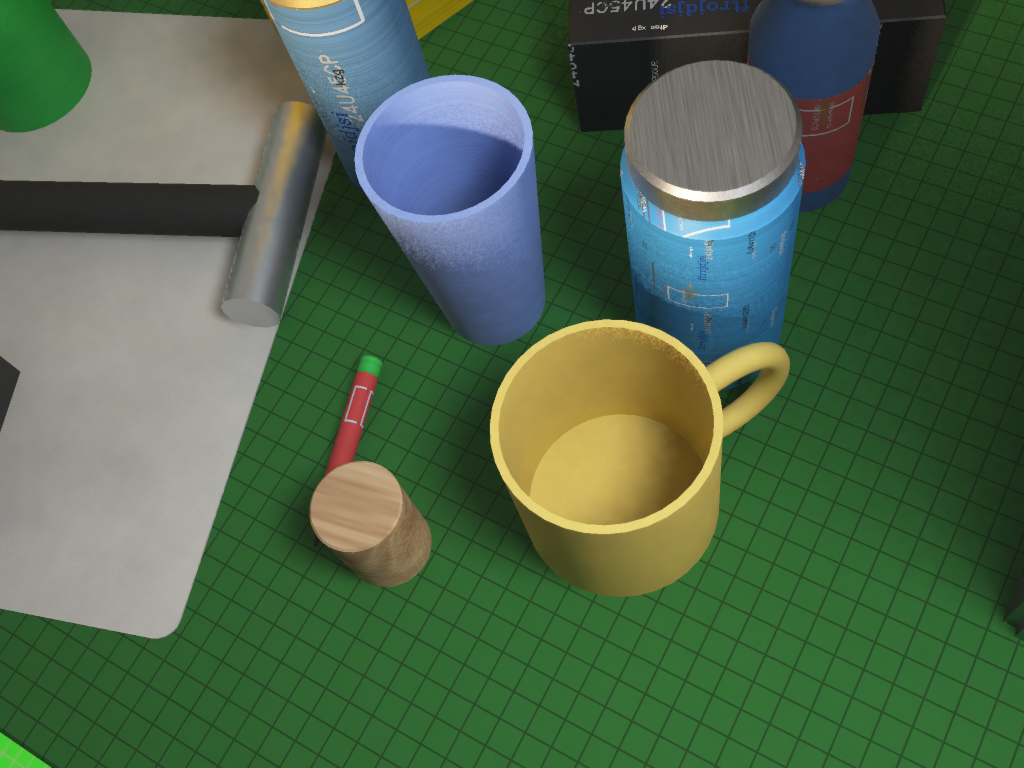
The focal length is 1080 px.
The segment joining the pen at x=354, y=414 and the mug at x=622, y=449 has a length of 12 centimetres.
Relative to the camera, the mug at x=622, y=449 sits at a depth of 44 centimetres.
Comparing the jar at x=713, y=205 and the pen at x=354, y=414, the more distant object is the pen.
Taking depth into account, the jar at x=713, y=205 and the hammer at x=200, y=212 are 27 centimetres apart.
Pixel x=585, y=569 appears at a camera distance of 39 centimetres.
